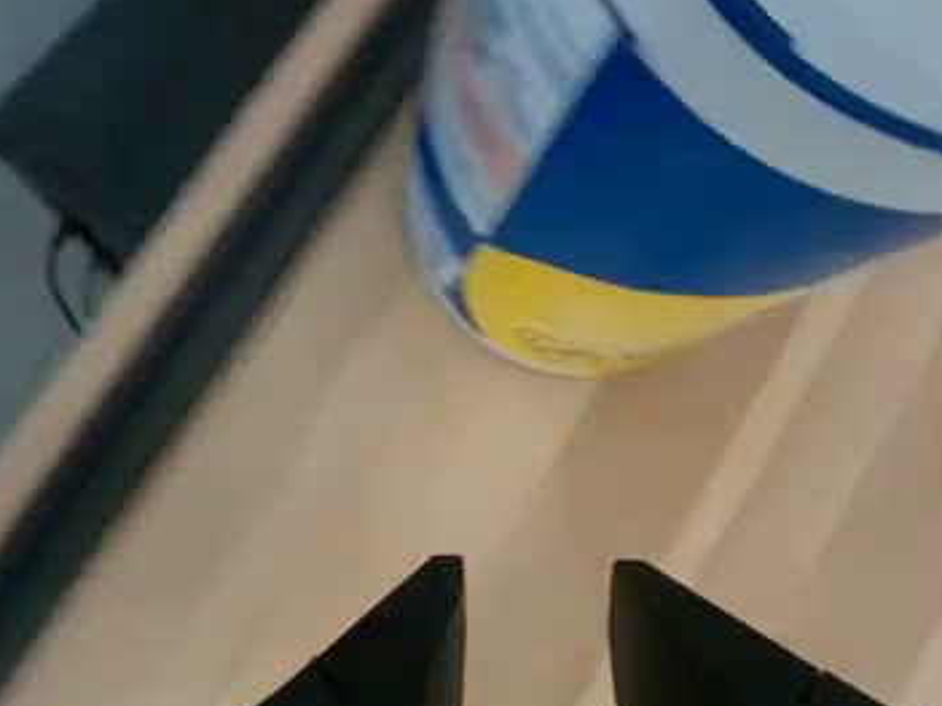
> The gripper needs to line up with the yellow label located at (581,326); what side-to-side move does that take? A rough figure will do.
right 2 centimetres
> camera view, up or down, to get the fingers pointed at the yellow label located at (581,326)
up
